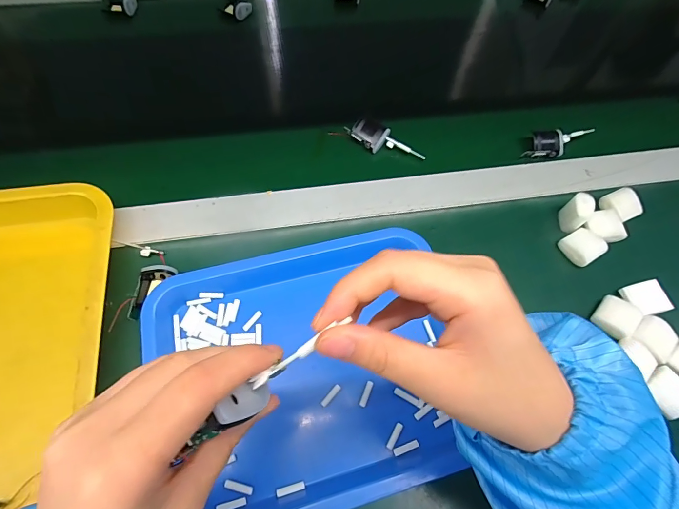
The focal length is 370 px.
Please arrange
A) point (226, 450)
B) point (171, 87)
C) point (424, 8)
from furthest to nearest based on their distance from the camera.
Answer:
point (424, 8), point (171, 87), point (226, 450)

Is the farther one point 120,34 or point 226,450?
point 120,34

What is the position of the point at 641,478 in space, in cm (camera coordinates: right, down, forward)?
(14.0, 10.3, 17.2)

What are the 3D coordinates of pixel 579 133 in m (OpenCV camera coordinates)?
(0.321, -0.162, 0.499)

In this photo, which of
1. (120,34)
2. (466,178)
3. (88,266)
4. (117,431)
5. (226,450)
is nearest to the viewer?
(117,431)

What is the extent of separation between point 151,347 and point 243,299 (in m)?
0.090

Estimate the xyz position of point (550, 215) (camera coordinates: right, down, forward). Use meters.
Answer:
(0.251, -0.047, 0.445)

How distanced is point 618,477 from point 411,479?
171mm

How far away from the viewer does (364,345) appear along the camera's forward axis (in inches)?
5.86

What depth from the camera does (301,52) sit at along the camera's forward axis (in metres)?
0.727

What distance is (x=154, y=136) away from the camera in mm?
698

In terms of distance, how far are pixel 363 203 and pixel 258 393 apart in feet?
0.986

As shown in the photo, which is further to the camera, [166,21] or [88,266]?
[166,21]

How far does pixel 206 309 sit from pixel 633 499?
0.335 meters

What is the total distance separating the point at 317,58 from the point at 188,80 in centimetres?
25.3

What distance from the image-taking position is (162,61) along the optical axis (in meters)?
0.638

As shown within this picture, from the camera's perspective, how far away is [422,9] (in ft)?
2.426

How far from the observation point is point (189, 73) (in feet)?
2.182

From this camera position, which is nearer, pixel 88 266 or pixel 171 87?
pixel 88 266

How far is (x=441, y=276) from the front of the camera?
14.7 cm

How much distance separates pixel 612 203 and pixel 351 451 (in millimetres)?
403

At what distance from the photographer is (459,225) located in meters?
0.437

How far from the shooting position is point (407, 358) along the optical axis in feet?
0.492
